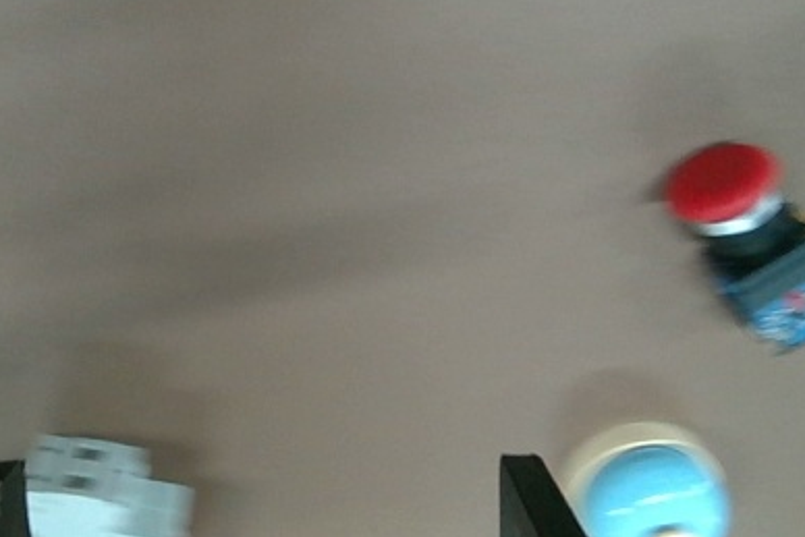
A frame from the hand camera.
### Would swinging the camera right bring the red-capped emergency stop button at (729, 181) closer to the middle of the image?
Yes.

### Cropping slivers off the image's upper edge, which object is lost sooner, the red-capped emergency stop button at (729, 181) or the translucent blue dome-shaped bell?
The red-capped emergency stop button.

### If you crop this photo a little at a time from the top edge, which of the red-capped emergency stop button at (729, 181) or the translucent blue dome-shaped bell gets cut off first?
The red-capped emergency stop button.

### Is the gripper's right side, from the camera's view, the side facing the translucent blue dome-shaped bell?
Yes.

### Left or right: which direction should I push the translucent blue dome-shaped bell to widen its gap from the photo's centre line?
Right.

